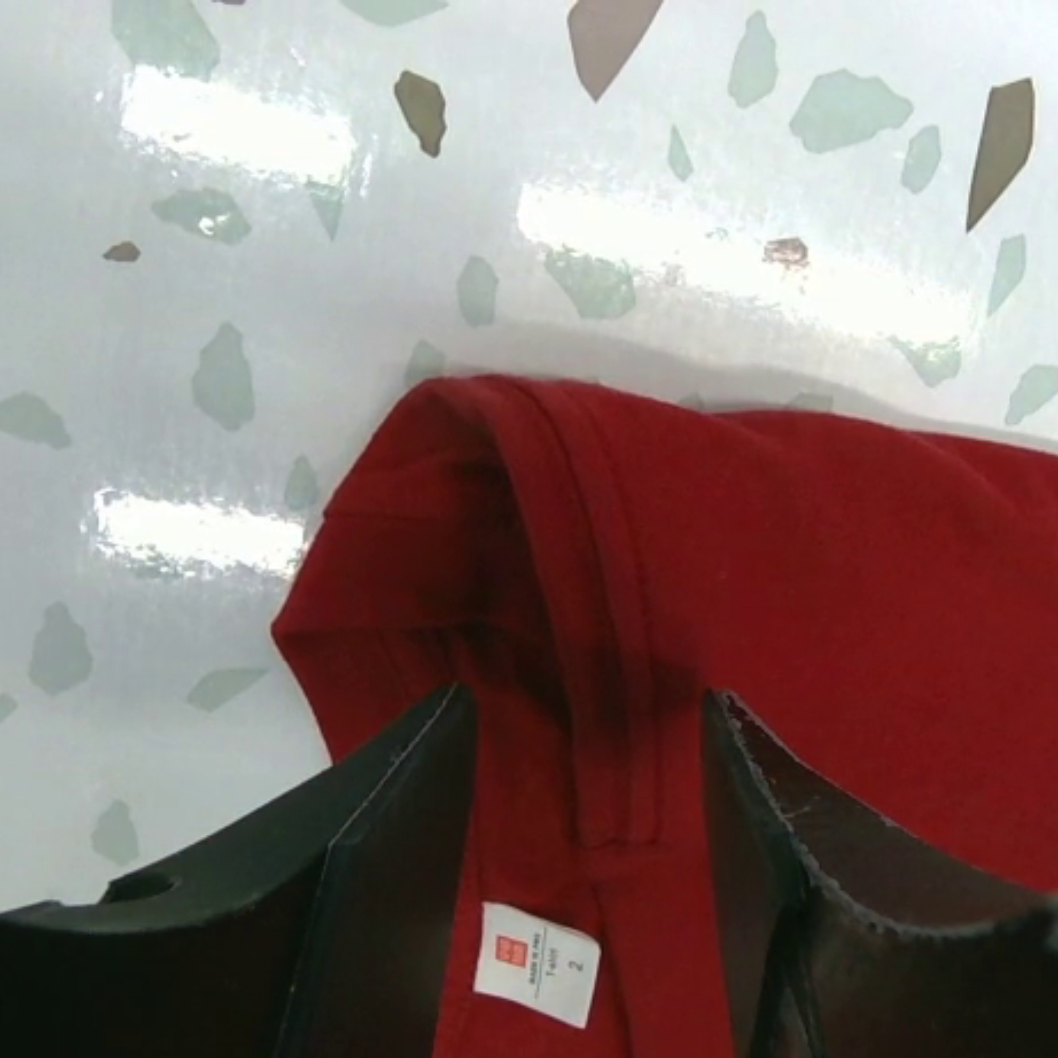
Tell me how wide the white neck label is. [inches]
Answer: 1.0 inches
